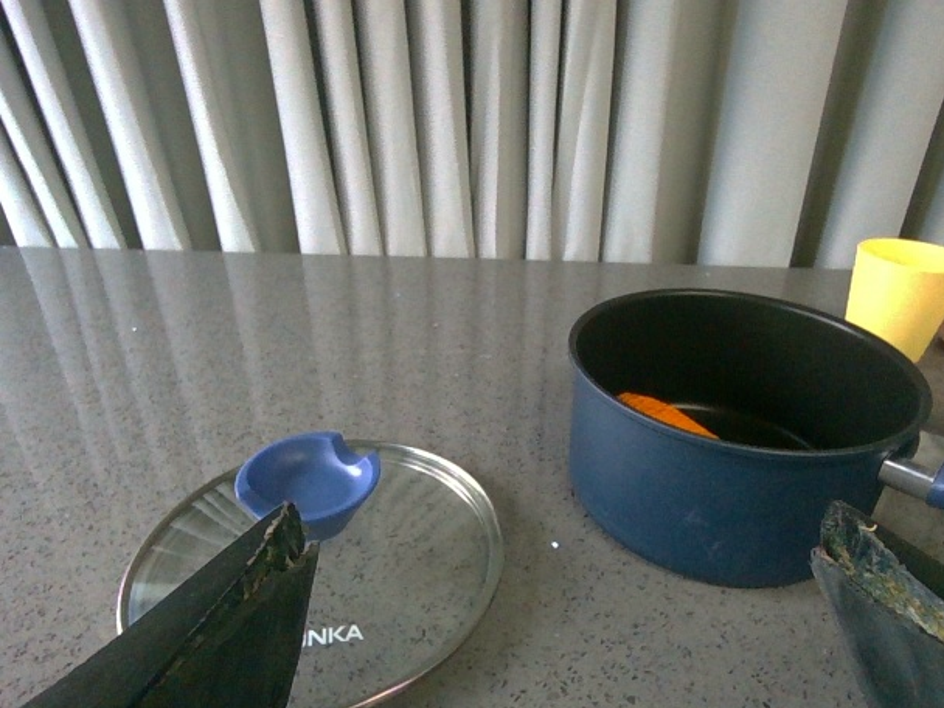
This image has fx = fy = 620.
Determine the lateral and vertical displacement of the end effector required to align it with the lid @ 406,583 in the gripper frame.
2.0 in left, 6.1 in down.
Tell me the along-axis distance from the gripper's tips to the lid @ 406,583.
Roughly 4.9 in.
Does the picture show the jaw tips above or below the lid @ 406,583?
Above.
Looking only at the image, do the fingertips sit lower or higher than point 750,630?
Higher.
